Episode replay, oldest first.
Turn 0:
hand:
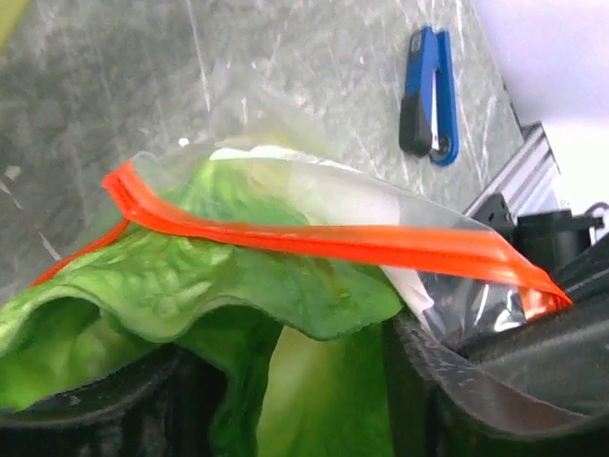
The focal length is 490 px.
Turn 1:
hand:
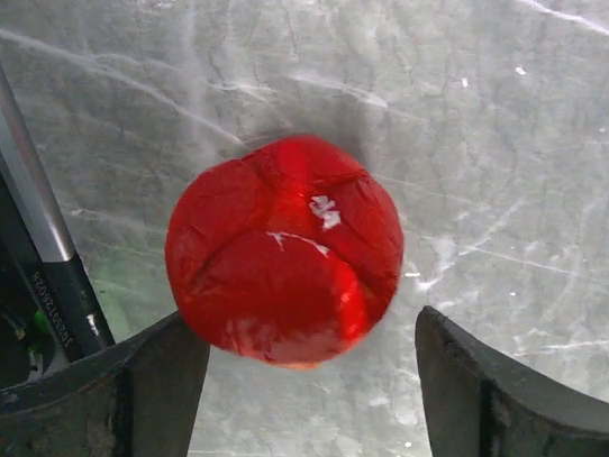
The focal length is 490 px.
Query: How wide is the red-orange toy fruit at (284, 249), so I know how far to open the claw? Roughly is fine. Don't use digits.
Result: six centimetres
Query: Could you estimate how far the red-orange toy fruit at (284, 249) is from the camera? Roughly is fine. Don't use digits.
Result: eleven centimetres
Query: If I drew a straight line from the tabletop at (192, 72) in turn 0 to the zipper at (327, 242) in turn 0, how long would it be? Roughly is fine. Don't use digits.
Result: thirty centimetres
